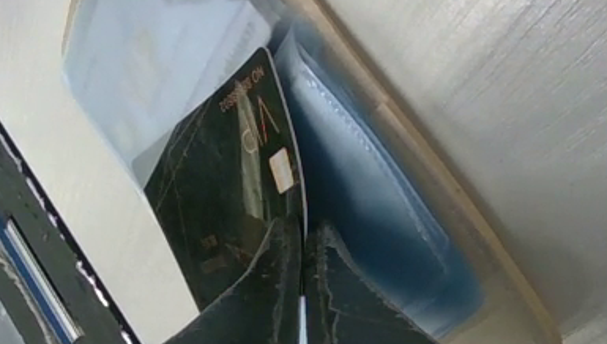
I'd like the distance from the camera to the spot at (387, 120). It's 14 cm away.
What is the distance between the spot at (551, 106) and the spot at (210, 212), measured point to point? Around 10 cm.
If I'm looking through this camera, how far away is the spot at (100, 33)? The depth is 20 cm.
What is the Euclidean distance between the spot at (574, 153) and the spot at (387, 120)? Around 4 cm, point to point.
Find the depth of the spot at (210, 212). The spot at (210, 212) sits about 18 cm away.
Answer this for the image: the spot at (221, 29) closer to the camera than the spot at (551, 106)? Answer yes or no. no
